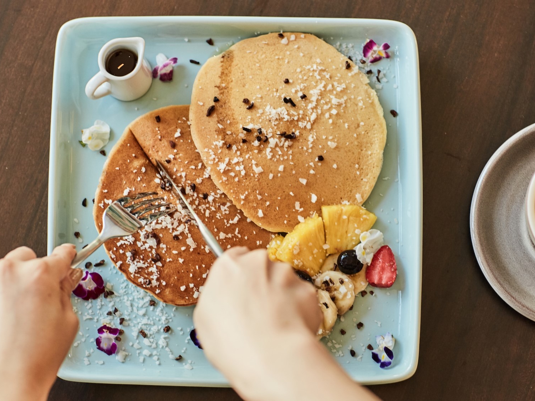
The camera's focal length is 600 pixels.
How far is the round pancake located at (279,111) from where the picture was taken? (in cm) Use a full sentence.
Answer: In camera coordinates, the round pancake located at (279,111) has a depth of 43.1 cm.
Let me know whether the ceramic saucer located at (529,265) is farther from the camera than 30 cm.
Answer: Yep.
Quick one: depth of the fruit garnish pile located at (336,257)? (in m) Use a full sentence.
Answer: The fruit garnish pile located at (336,257) is at a depth of 0.429 m.
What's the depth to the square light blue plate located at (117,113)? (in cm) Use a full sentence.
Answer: Measured from the camera, the square light blue plate located at (117,113) is 44.5 cm away.
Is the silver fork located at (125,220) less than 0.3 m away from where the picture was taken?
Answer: Nope.
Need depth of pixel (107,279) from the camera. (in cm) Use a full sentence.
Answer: In this image, the depth of pixel (107,279) is roughly 43.4 cm.
